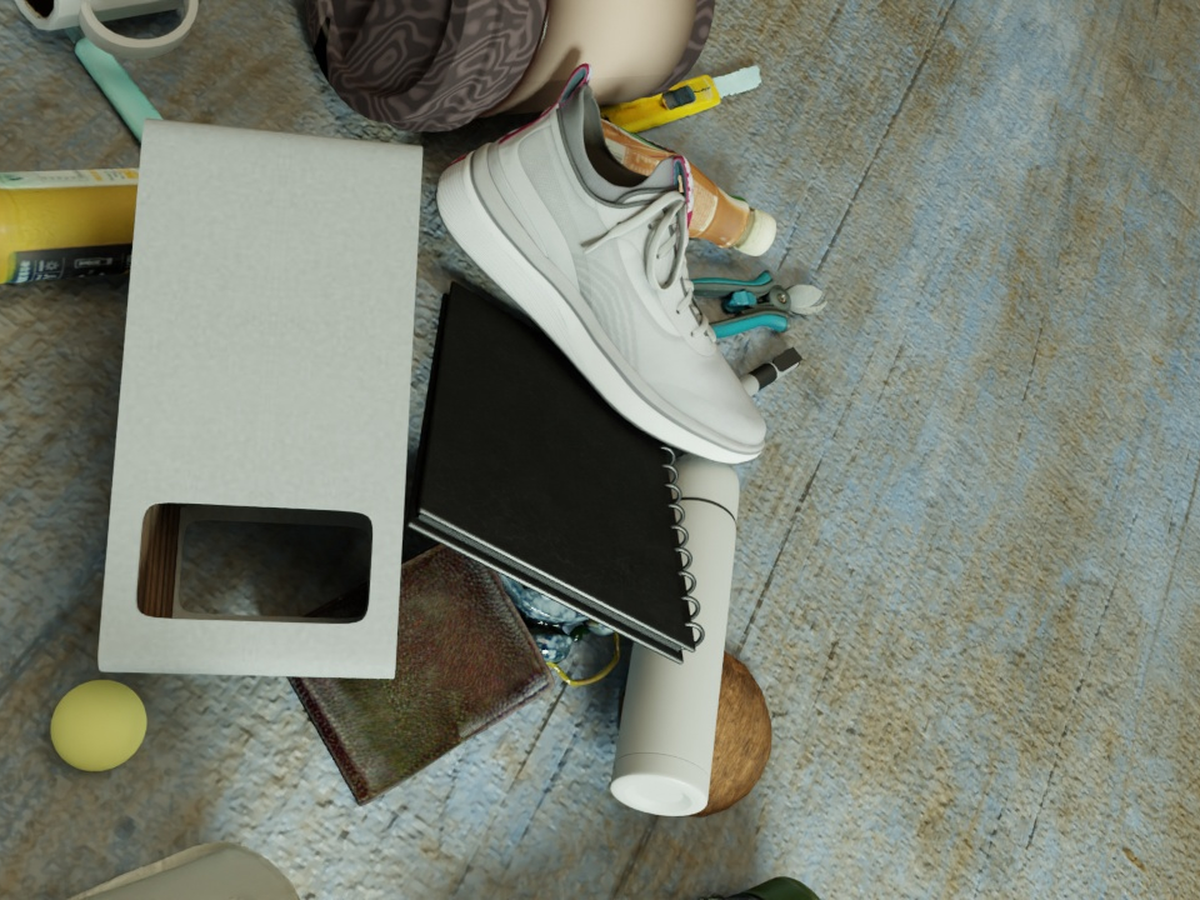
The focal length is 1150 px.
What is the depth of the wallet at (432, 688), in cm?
59.4
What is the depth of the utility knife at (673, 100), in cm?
87.9
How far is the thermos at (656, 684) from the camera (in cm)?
67.7
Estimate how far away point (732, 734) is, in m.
0.680
